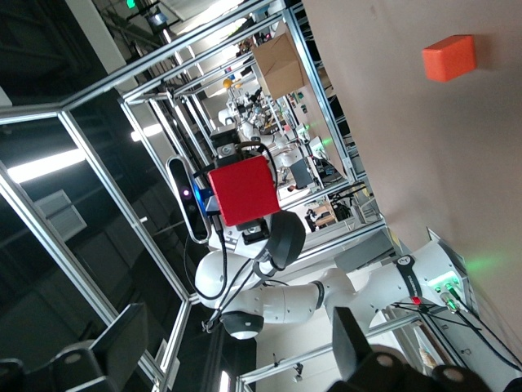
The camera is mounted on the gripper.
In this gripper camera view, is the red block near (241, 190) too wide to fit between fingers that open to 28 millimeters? Yes
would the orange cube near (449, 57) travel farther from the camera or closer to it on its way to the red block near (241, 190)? Closer
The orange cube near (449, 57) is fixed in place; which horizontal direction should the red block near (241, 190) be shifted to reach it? Right
